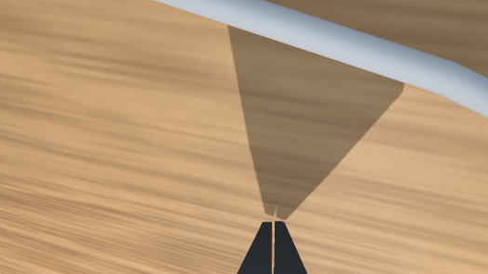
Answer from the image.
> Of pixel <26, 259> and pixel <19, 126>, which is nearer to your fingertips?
pixel <19, 126>
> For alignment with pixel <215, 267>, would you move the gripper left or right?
left
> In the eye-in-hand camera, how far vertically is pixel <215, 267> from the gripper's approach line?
down 5.5 cm
